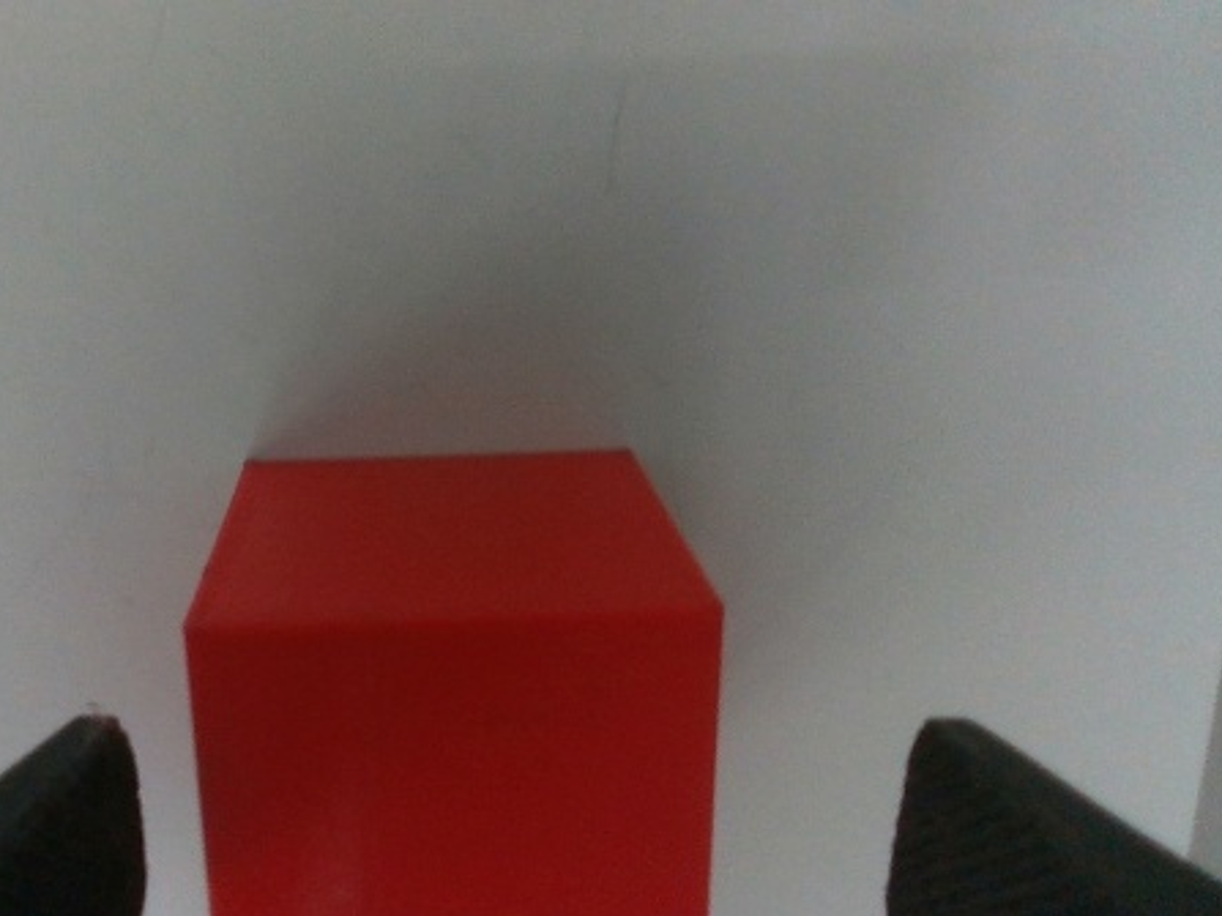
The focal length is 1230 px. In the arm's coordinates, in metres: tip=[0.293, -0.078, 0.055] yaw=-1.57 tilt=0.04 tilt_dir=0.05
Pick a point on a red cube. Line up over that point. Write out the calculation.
Red cube: at (449, 717)
Going straight down, the gripper lands at: (519, 810)
Gap right in the image ≈ -0.007 m
Gap up in the image ≈ 0.010 m
Image right, in the arm's axes = (cos(yaw), sin(yaw)) = (cos(-1.57), sin(-1.57)) = (0.001, -1.000)
Image up, in the arm's axes = (-sin(yaw), cos(yaw)) = (1.000, 0.001)
Move = gap right * image right + gap up * image up = -0.007 * (0.001, -1.000) + 0.010 * (1.000, 0.001) = (0.010, 0.007) m
Target = tip + move = (0.293, -0.078) + (0.010, 0.007) = (0.303, -0.071) m
Distance to move = sqrt(0.010^2 + 0.007^2) = 0.012 m
Lined up before the move (within 0.02 m)? 0.012 < 0.02, so yes
